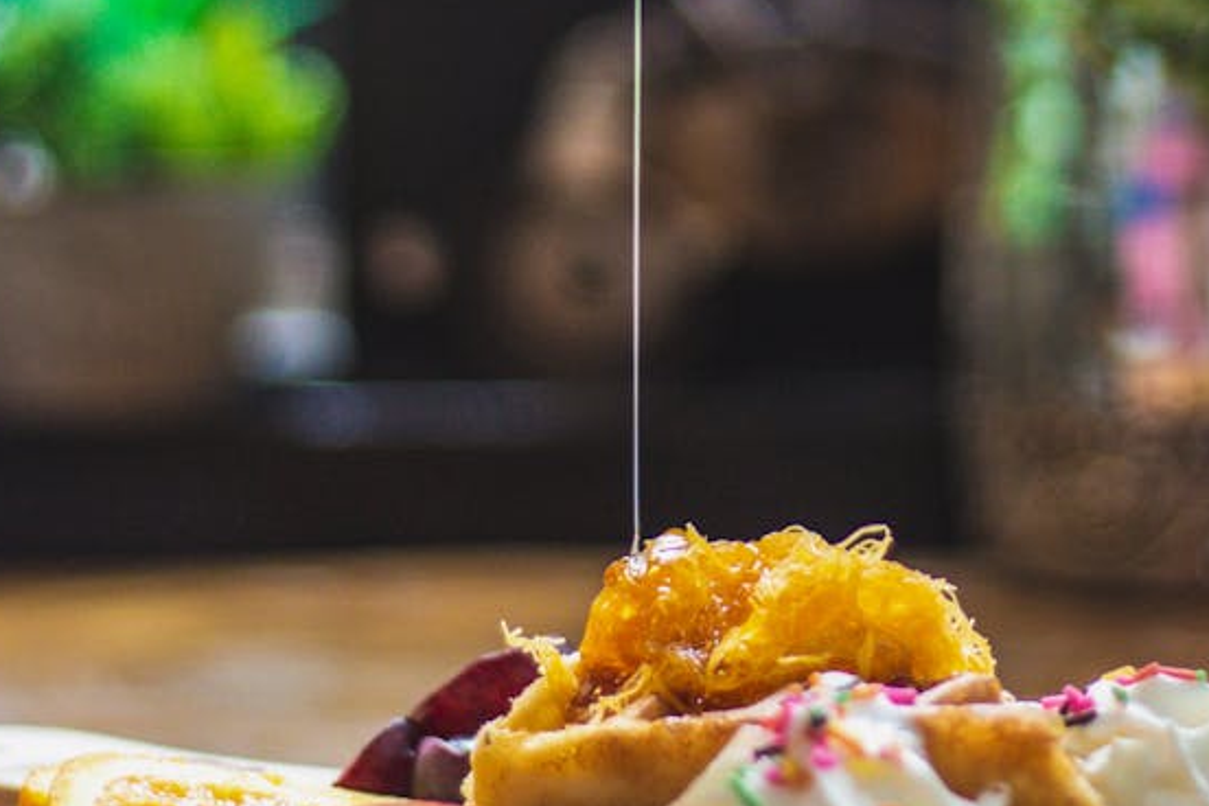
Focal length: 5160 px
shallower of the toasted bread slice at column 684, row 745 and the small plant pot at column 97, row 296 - the toasted bread slice
